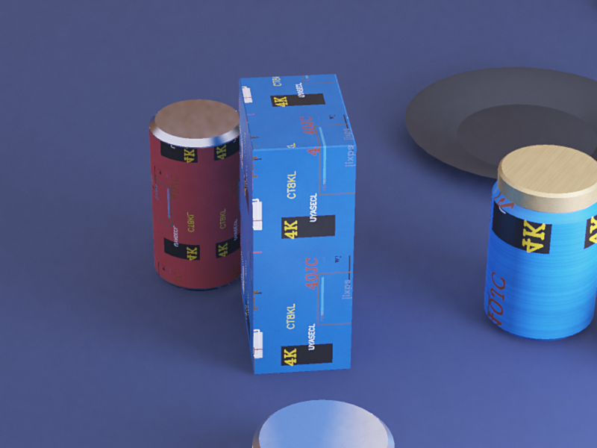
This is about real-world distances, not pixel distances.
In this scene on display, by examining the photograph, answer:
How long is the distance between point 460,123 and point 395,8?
23.9 cm

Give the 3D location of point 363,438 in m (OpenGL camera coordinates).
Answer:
(0.039, -0.128, -1.088)

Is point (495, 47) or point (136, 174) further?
point (495, 47)

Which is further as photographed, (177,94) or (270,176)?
(177,94)

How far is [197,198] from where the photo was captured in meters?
1.24

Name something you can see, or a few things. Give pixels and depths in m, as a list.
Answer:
- plate (503,116): 1.509 m
- box (296,222): 1.144 m

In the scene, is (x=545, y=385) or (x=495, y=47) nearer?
(x=545, y=385)

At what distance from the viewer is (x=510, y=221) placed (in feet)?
3.92

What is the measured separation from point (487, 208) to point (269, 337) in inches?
10.72

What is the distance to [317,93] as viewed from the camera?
3.870ft

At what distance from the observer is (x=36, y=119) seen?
1506 millimetres

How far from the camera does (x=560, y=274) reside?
1203 mm

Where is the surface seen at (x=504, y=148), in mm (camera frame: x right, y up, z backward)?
(165, 61, -1462)

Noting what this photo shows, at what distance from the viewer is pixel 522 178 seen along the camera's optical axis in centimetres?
119.3

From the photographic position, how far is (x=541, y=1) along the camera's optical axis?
5.635 ft

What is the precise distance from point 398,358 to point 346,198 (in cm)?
13.8

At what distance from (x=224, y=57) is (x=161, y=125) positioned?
37.7 cm

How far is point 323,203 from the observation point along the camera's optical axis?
113.9 centimetres
